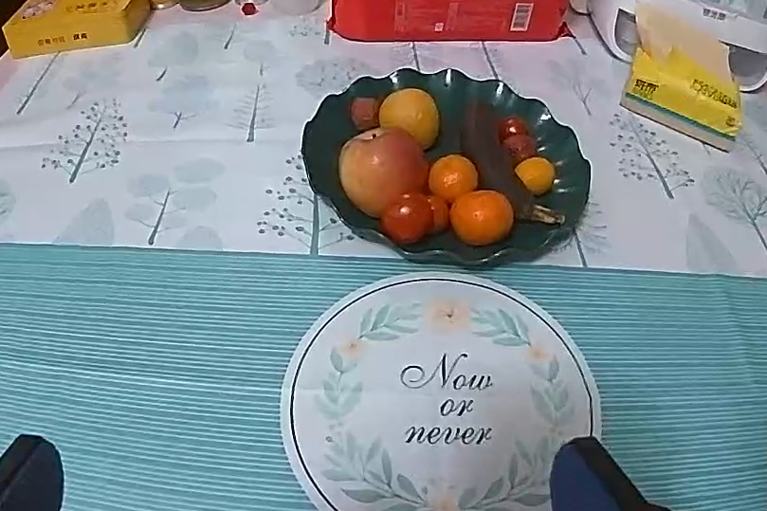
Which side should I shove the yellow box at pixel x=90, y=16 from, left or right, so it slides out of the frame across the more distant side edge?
left

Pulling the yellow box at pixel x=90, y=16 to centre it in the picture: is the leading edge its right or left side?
right

